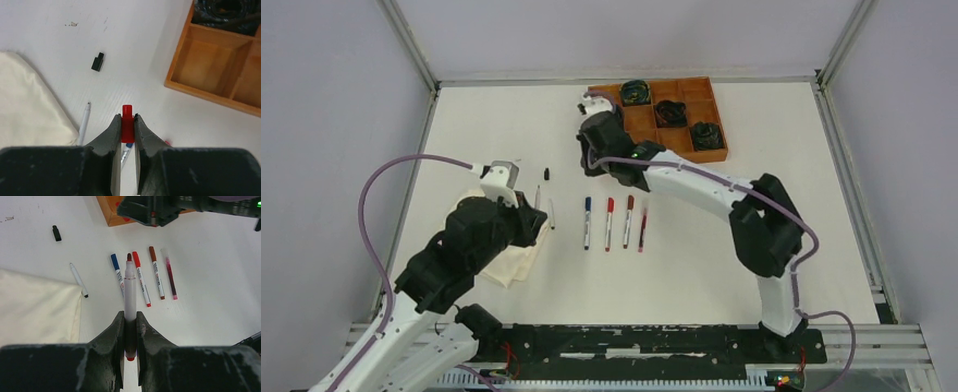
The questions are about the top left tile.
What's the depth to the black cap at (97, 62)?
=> 27.8 cm
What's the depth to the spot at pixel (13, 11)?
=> 33.2 cm
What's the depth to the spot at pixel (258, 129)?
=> 23.5 cm
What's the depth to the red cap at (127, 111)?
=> 14.2 cm
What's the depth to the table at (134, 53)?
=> 27.7 cm
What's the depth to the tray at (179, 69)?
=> 25.7 cm
